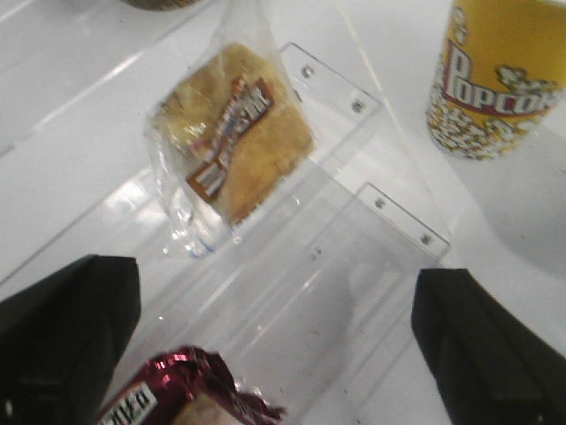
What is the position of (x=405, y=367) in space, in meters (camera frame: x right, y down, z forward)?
(0.089, 0.127, 0.318)

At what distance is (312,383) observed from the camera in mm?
314

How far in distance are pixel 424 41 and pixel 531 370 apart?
448 millimetres

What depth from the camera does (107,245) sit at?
14.62 inches

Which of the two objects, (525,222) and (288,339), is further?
(525,222)

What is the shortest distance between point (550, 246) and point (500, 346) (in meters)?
0.326

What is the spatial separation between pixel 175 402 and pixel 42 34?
46.5cm

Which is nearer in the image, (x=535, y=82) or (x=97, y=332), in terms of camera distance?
(x=97, y=332)

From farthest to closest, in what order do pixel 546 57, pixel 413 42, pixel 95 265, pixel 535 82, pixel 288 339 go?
pixel 413 42, pixel 288 339, pixel 535 82, pixel 546 57, pixel 95 265

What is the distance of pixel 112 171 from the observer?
40.8 centimetres

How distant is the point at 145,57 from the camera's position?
475mm

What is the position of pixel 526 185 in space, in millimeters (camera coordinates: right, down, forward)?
(212, -6, 381)

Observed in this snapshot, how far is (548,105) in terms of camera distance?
0.320 m

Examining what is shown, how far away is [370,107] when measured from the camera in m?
0.429

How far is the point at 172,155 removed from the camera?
20.6 cm

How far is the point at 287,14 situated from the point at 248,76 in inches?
12.66

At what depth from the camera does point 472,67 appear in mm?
309

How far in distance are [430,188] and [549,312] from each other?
13.0 cm

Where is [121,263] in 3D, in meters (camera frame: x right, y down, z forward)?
(-0.038, 0.017, 0.103)

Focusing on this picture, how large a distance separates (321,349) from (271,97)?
0.198 metres

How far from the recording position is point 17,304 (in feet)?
0.267

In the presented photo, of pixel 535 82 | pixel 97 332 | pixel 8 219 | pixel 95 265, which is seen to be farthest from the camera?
pixel 8 219

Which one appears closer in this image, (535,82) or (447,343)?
(447,343)
